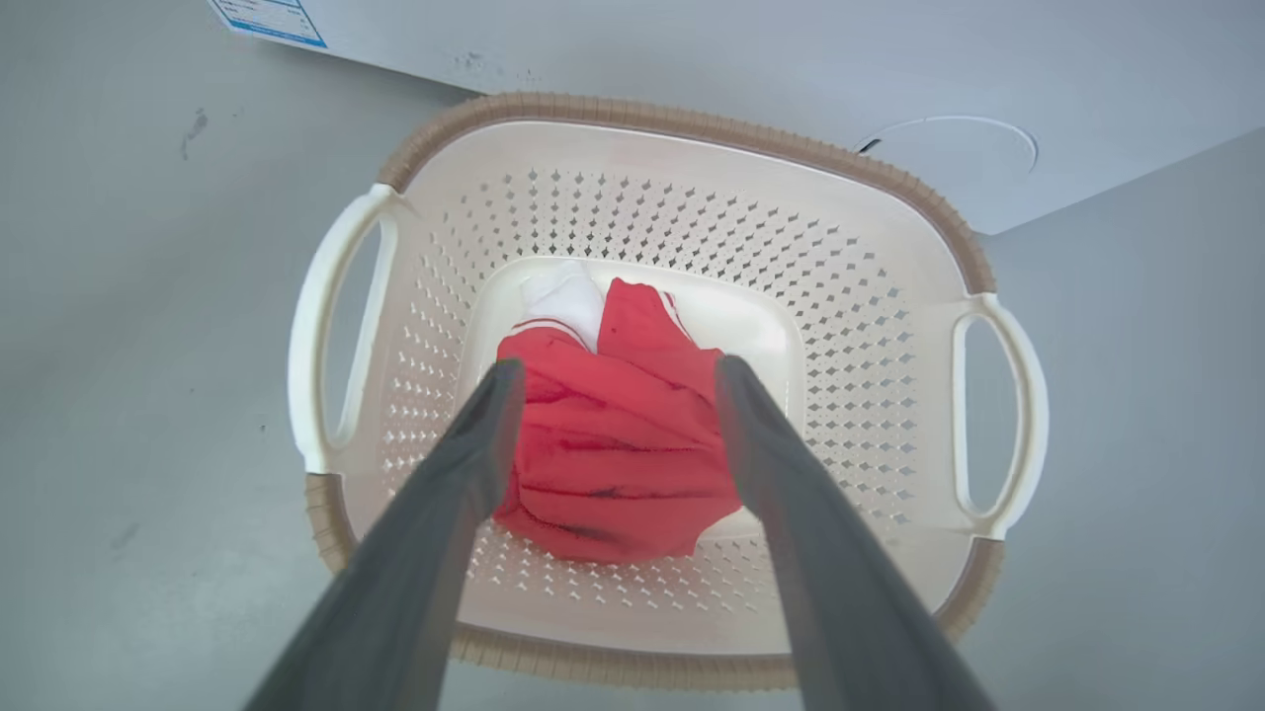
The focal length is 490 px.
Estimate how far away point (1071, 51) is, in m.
0.219
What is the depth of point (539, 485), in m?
0.290
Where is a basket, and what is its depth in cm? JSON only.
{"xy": [693, 123], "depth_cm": 23.6}
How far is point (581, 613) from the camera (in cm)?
21.3
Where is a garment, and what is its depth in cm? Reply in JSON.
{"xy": [612, 453], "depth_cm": 27.6}
